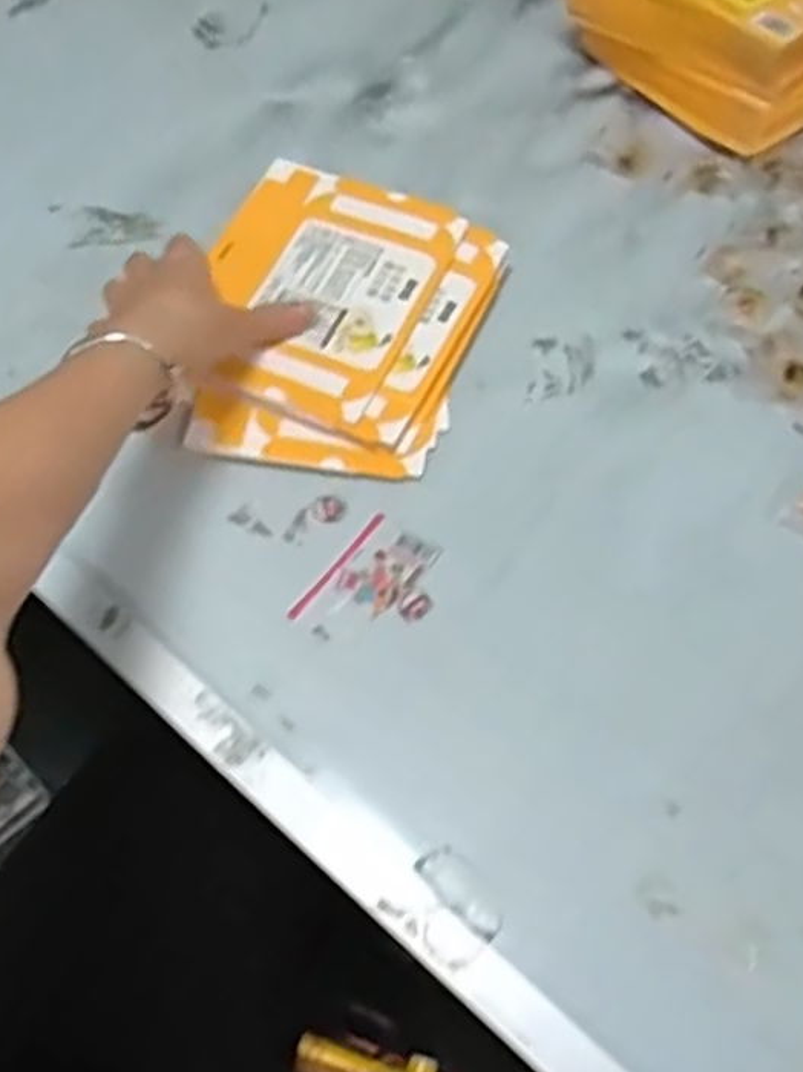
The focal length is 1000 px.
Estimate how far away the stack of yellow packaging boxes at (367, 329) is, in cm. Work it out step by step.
Edge pixels: (371, 184), (287, 468)
Real size: about 17.7 cm
Size in pixels = sqrt((371 - 287)^2 + (468 - 184)^2) = 296 px
Depth = focal length * real size / size in pixels = 1000 * 17.7 / 296 = 59.8 cm
